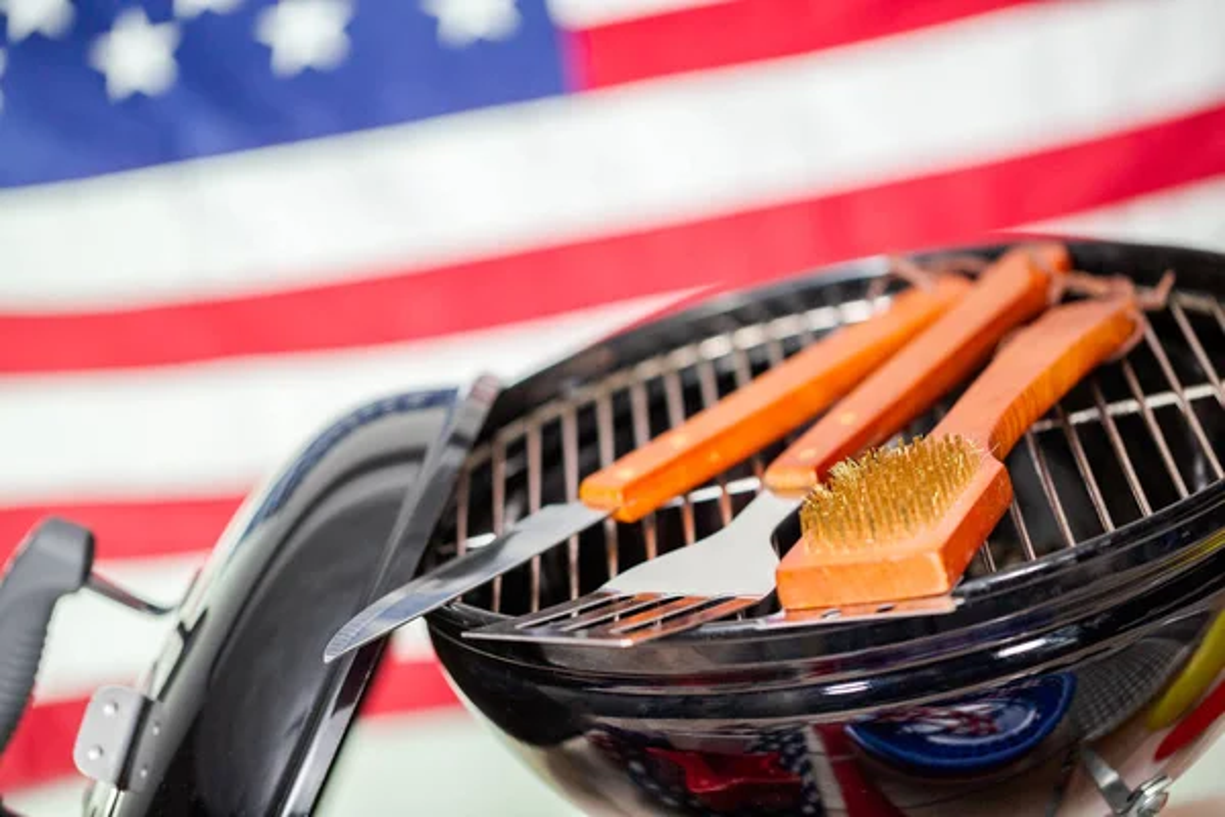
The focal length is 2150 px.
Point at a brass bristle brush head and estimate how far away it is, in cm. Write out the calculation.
Position in the image: (889, 493)
Edges: (803, 530), (978, 454)
Size in pixels = √((978 − 803)² + (530 − 454)²) = 191 px
True size ≈ 8.0 cm
Depth = focal length × true size ÷ size in pixels = 2150 × 8.0 ÷ 191 = 90.1 cm
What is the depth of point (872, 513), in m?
0.886
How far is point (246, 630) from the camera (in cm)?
103.6
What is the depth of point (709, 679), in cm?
88.0
